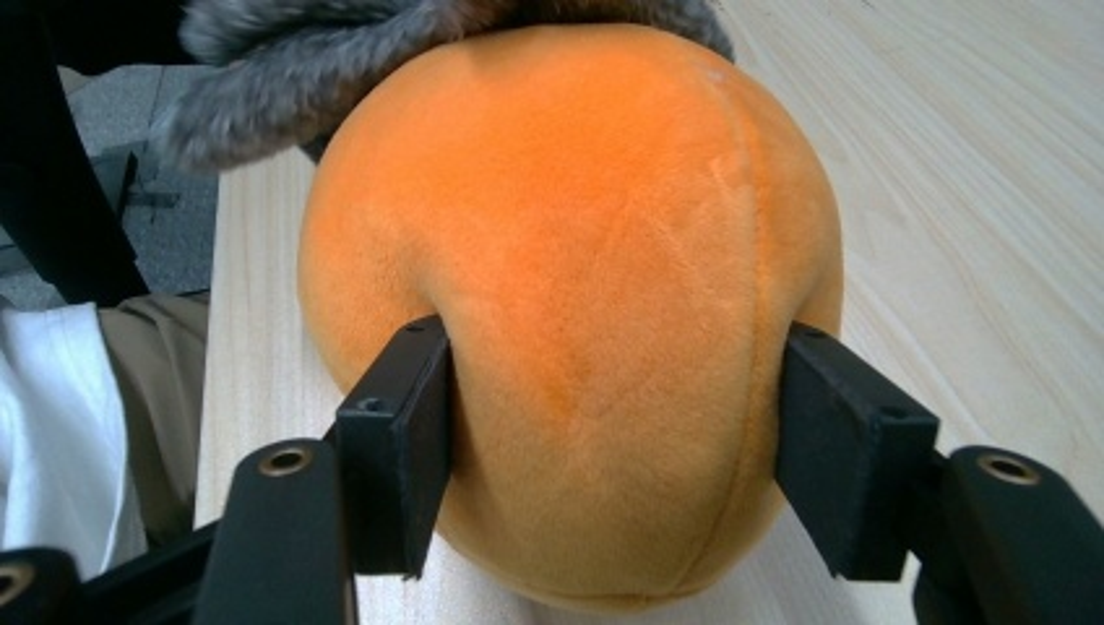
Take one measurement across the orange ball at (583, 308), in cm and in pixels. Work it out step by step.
Actual size ≈ 8.1 cm
Endpoints: (305, 215), (777, 374)
Size in pixels = √((777 − 305)² + (374 − 215)²) = 498 px
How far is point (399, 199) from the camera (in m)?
0.087
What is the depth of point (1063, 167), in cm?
23.6
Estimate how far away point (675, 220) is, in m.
0.078
